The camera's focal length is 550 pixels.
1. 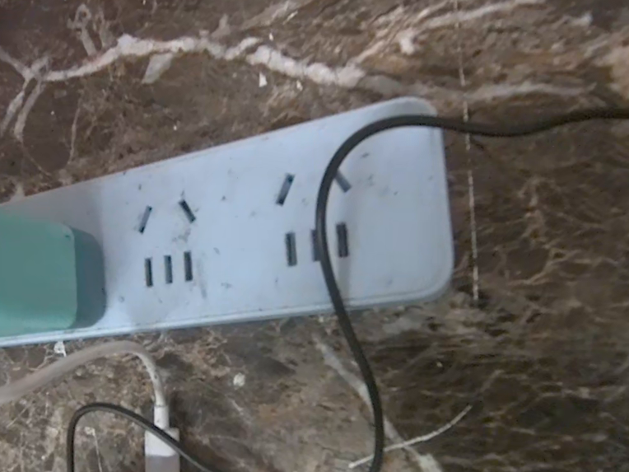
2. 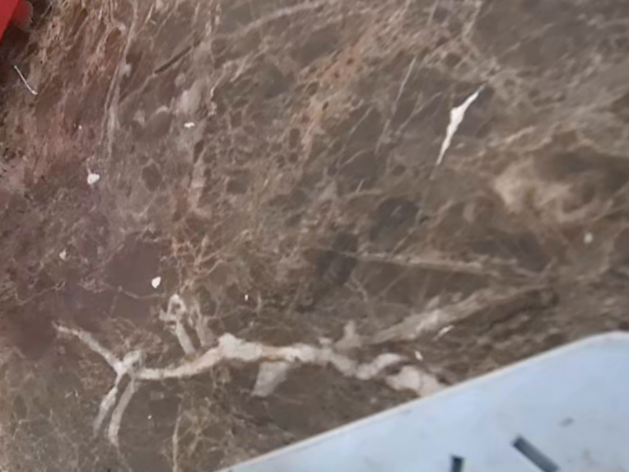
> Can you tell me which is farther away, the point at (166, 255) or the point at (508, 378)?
The point at (166, 255)
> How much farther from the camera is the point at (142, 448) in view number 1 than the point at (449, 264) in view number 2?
3.1 centimetres
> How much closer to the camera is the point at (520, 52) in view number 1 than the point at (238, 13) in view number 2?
3.1 centimetres
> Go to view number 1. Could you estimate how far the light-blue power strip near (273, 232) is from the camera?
About 14.4 centimetres
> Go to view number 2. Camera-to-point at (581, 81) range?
About 14.1 centimetres
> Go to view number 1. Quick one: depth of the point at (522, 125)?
About 15.9 centimetres
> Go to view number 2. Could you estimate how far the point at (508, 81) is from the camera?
About 14.9 centimetres
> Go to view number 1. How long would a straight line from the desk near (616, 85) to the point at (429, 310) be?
About 6.5 centimetres
